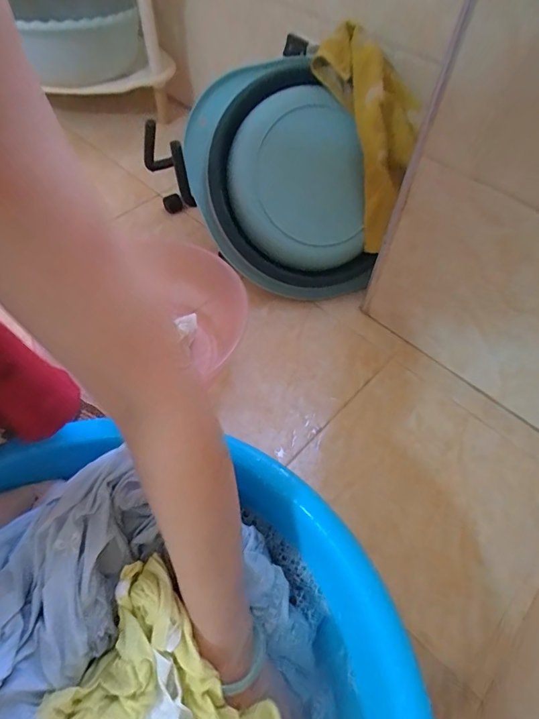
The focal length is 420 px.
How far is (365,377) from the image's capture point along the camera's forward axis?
0.651 meters

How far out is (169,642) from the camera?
0.994 feet

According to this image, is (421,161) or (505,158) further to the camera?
(421,161)

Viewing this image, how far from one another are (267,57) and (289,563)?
787 millimetres

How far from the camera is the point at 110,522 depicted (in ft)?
1.059

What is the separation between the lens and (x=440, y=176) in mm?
476

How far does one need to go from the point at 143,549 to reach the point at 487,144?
49.3 centimetres

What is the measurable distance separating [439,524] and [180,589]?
350mm

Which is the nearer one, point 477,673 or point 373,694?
point 373,694

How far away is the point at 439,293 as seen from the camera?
58.4cm

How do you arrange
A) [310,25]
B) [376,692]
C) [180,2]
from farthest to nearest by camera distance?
1. [180,2]
2. [310,25]
3. [376,692]

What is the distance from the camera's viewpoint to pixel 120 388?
24.7 centimetres

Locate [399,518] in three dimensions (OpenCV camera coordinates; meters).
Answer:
(0.164, 0.201, 0.530)

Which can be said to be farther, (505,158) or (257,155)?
(257,155)

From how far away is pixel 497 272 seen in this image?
50.7 cm

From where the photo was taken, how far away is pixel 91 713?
0.292 m

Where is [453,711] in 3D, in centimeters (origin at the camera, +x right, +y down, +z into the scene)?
(18.8, 36.1, 43.0)

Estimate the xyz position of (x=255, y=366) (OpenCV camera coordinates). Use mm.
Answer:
(-21, 11, 651)

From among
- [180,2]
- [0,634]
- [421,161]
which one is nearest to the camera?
[0,634]

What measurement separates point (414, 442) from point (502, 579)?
0.617 ft

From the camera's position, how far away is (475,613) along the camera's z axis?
1.538 ft

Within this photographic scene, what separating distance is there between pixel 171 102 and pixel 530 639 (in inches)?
46.54

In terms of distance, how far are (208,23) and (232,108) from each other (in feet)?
1.062
